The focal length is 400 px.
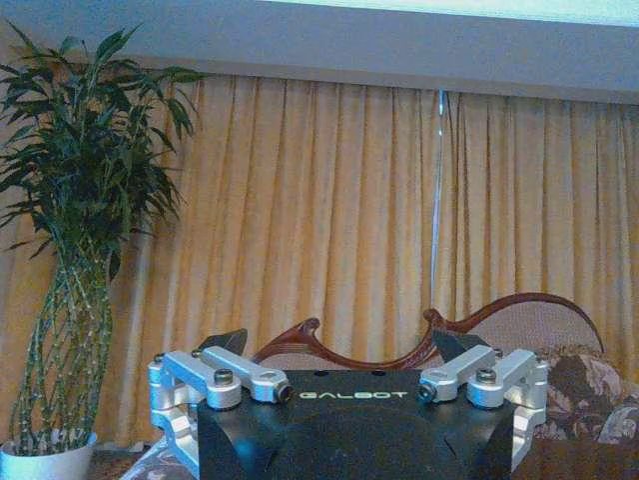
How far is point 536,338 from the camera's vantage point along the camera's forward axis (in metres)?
1.724

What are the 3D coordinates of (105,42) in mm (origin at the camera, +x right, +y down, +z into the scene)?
(-894, -843, 1611)

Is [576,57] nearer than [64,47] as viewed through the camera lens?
No

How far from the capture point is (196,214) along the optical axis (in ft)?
7.783

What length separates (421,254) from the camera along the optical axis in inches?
92.46

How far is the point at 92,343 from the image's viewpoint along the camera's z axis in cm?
172.8

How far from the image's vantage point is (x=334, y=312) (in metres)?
2.322

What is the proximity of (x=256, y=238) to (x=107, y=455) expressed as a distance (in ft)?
4.877

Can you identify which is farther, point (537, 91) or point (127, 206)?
point (537, 91)

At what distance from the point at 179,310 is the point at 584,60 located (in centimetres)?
256.1

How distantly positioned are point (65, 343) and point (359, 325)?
149.6 centimetres

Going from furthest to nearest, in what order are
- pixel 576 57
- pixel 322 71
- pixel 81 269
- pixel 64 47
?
pixel 322 71 > pixel 576 57 > pixel 81 269 > pixel 64 47

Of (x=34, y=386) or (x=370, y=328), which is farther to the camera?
(x=370, y=328)

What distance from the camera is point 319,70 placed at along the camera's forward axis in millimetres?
2323

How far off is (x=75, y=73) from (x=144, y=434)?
1.915 metres

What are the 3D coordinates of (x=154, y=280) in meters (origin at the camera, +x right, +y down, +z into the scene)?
(-0.985, 0.205, 2.313)

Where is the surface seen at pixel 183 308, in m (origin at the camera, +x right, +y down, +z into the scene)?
(-0.810, 0.368, 2.303)

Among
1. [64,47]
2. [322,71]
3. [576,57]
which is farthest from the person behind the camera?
[322,71]

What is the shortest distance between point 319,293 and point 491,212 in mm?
1182

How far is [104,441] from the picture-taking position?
2.220m

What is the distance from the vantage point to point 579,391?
1.481 m

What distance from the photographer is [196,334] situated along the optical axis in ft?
7.530

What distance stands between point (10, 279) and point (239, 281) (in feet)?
4.336
